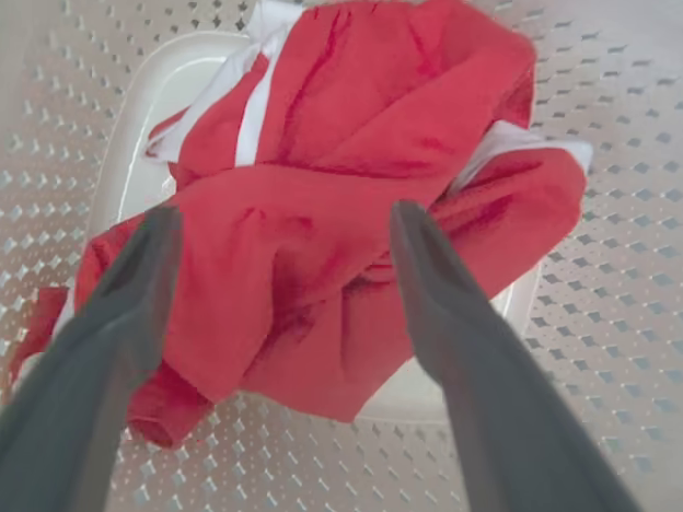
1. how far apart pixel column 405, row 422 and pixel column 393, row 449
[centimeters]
2.0
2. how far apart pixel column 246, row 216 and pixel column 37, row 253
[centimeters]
8.9
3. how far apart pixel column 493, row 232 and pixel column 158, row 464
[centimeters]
16.8
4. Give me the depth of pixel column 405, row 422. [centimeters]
32.2
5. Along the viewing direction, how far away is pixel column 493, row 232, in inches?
9.0
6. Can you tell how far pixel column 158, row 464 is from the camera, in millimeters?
228
